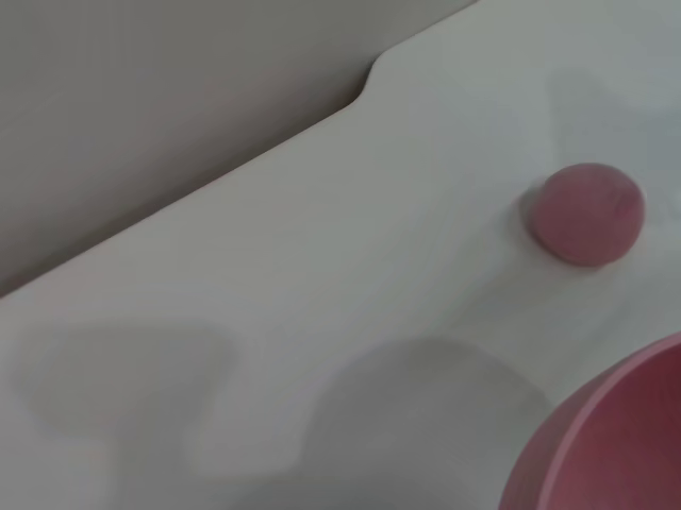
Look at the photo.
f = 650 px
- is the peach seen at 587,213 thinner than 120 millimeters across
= yes
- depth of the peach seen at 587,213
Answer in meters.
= 0.382
